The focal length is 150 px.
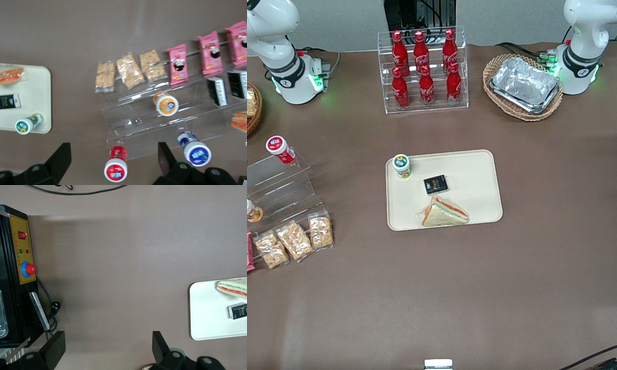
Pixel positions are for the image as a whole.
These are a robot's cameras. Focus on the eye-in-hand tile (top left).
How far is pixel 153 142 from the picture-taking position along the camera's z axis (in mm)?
549

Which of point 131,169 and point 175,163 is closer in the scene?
point 175,163

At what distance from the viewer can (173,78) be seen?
18.83 inches

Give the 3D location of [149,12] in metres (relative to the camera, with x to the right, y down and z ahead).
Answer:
(0.084, -0.277, 0.510)

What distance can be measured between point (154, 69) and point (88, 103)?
27.7cm

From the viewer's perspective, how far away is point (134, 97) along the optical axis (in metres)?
0.56

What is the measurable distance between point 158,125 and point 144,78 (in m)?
0.19

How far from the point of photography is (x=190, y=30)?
1.674ft

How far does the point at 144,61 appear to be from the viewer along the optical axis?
1.656 ft

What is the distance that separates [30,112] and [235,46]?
76.3cm

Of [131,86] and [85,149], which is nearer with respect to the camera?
[131,86]

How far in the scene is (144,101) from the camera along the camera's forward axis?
0.56 m

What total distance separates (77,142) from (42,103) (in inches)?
8.14

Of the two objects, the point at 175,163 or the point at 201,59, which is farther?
the point at 201,59

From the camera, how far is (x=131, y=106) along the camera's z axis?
1.840ft

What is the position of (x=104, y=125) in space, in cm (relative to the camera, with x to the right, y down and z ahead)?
(-8.1, 12.8, 58.1)

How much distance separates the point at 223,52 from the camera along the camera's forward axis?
51.0cm
